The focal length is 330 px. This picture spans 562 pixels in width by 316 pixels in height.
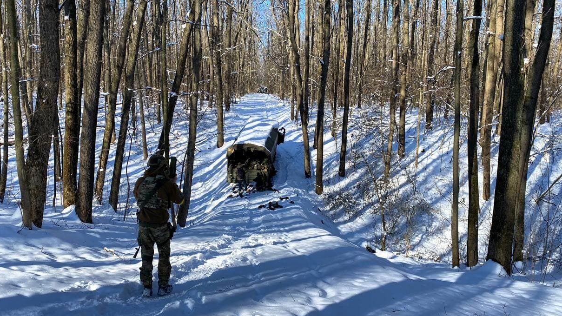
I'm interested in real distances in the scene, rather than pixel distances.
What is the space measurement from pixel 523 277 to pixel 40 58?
34.0 feet

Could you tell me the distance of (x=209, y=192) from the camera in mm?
14584

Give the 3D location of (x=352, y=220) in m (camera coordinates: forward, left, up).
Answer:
(11.98, -2.62, -2.29)

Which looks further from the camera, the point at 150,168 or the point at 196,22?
the point at 196,22

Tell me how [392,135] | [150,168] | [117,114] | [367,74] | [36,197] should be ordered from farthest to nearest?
1. [367,74]
2. [392,135]
3. [117,114]
4. [36,197]
5. [150,168]

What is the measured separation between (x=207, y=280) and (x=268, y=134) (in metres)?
10.9

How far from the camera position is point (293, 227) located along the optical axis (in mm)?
8751

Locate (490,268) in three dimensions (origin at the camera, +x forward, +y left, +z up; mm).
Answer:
(6332, -4041, -2143)

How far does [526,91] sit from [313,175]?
9962 millimetres

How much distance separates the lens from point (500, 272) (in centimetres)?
618

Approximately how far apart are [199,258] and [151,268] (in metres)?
1.48

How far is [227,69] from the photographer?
2816 cm

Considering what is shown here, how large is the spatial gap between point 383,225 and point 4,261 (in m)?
8.67

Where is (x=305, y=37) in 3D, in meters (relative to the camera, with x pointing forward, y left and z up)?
(15.81, -1.19, 5.78)

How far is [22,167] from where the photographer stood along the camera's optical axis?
205 inches

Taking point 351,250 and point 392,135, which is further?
point 392,135

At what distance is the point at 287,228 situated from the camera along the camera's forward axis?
28.4 feet

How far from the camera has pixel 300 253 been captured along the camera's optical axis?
20.6ft

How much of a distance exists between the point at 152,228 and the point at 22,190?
8.77ft

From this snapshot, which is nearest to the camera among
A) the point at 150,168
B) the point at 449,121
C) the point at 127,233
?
the point at 150,168

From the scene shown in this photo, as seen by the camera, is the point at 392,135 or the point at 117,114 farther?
the point at 392,135

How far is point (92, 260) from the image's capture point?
5209 mm

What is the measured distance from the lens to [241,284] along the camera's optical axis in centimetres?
460
